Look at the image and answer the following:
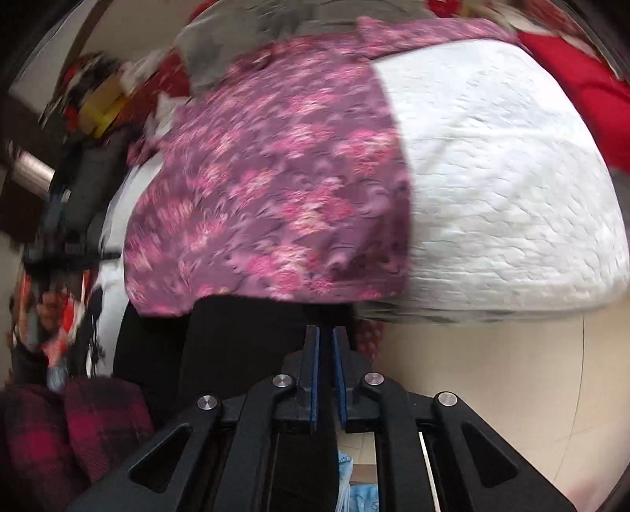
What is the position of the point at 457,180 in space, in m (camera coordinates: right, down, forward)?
(0.124, -0.077, 0.181)

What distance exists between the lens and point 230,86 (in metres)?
0.410

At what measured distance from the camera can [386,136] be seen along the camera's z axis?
21.0 centimetres

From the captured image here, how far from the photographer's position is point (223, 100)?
39.0 centimetres

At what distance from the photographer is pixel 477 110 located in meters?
0.177

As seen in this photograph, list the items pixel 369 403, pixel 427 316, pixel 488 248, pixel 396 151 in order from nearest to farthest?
pixel 369 403
pixel 488 248
pixel 396 151
pixel 427 316

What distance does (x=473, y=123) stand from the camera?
6.98 inches

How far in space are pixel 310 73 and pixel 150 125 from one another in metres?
0.777

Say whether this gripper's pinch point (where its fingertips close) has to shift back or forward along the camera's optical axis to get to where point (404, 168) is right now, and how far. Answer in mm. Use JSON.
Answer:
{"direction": "forward", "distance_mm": 70}

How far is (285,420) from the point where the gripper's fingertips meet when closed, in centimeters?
6.6

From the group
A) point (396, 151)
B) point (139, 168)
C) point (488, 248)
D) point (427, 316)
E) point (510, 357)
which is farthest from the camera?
point (139, 168)

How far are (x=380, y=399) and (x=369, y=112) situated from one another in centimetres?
27.2

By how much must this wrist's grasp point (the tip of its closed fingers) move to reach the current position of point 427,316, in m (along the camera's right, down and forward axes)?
(0.122, 0.019, 0.121)

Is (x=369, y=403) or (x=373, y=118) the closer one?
(x=369, y=403)

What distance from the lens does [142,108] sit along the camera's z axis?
63.9cm

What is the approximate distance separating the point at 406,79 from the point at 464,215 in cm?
20.6

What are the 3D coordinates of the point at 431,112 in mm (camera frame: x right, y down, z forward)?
(121, -166, 201)

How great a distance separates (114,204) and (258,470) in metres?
0.801

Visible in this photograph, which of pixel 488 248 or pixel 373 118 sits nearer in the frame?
pixel 488 248

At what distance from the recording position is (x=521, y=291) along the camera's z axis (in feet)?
0.530

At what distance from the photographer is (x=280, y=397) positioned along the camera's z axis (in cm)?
7.1

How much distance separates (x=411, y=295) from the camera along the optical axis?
23.5 cm

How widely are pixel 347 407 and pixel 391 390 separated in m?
0.015

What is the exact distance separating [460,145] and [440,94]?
87 millimetres

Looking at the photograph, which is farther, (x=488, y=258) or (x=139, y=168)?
(x=139, y=168)

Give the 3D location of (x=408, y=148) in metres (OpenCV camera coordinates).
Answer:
(0.088, -0.116, 0.204)

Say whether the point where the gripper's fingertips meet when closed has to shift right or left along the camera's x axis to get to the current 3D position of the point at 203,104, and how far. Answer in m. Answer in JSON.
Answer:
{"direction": "left", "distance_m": 0.273}
